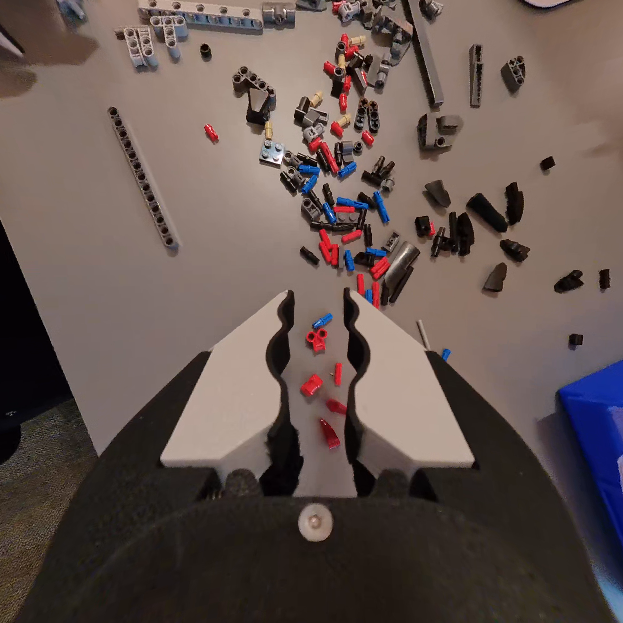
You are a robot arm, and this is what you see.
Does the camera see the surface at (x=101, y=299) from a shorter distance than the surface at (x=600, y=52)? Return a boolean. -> true
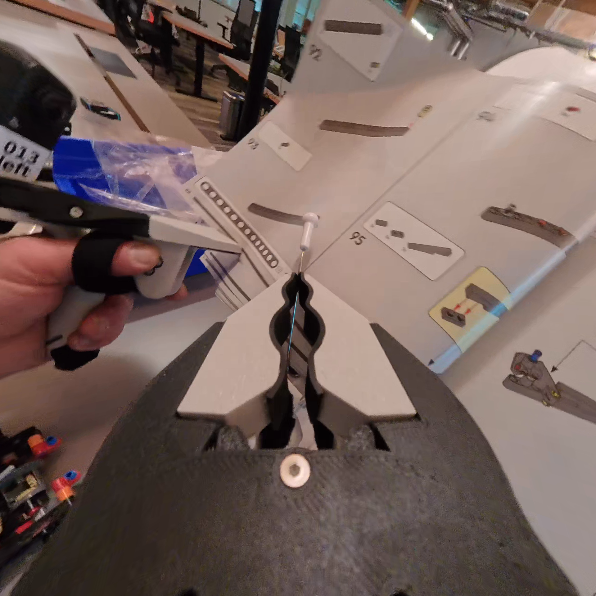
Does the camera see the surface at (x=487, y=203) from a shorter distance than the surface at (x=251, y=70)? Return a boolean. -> true
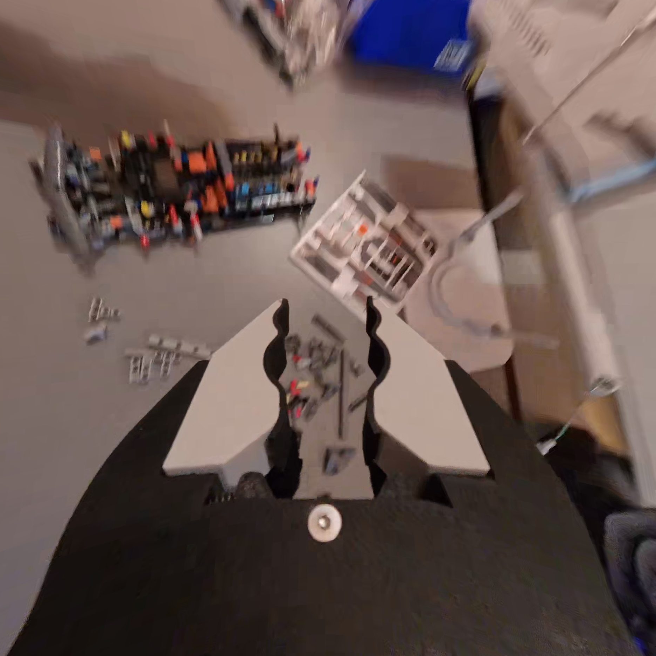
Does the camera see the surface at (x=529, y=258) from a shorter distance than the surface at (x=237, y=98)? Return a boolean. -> false
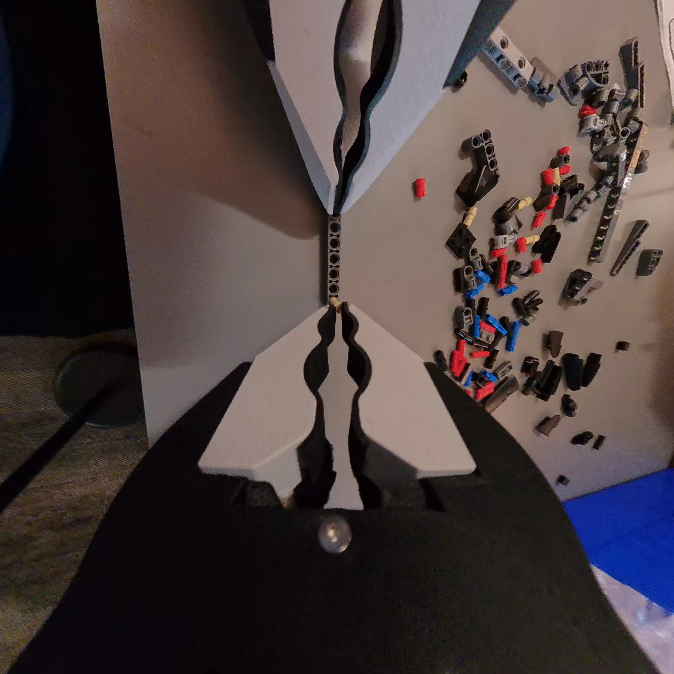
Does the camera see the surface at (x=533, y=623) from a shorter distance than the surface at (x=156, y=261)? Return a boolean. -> true
